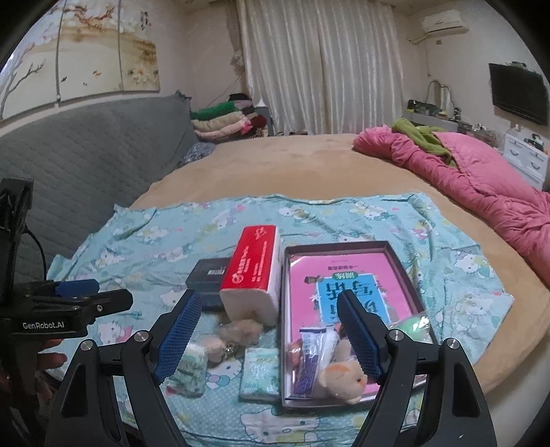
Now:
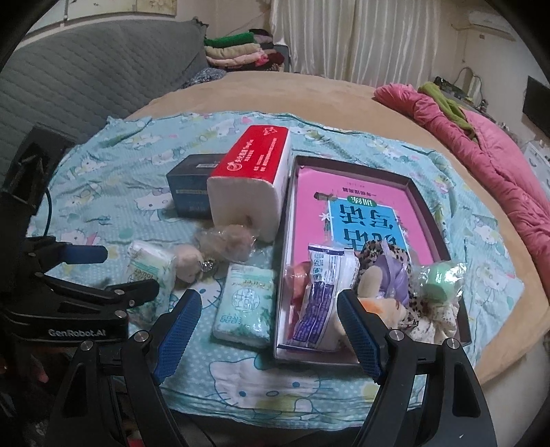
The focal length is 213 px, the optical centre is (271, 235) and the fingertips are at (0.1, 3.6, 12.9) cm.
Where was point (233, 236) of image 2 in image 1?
[245, 330]
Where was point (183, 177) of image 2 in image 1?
[199, 284]
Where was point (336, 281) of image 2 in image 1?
[320, 352]
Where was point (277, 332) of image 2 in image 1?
[284, 390]
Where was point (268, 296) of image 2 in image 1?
[275, 367]
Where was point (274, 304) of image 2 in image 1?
[279, 372]
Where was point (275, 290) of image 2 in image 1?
[279, 362]
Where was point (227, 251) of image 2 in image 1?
[242, 339]
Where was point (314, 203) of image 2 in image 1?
[304, 287]
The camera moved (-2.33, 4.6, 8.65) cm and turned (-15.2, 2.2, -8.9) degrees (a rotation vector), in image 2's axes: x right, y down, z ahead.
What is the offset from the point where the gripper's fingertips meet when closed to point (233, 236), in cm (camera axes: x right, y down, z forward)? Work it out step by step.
Match in image 1: (245, 330)
Lens distortion: too large to triangulate
Estimated depth ≈ 20.9 cm
Right of the camera = (x − centre x) × depth ÷ focal length = (233 − 271) × 20.9 ÷ 213 = -3.7 cm
Down from the camera = (y − centre y) × depth ÷ focal length = (236 − 235) × 20.9 ÷ 213 = 0.1 cm
From the fingertips = (right, down, depth) − fingertips = (-3.7, 0.1, 20.9) − (0.1, 3.6, 12.9) = (-3.8, -3.5, 8.0) cm
Between the fingers? no
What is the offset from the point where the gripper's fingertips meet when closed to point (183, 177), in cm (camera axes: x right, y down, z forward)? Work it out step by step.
Match in image 1: (199, 284)
Lens distortion: too large to triangulate
Estimated depth ≈ 25.4 cm
Right of the camera ≈ -11.5 cm
Down from the camera ≈ -7.6 cm
From the fingertips = (right, down, depth) − fingertips = (-11.5, -7.6, 25.4) − (0.1, 3.6, 12.9) = (-11.6, -11.2, 12.5) cm
Between the fingers? no
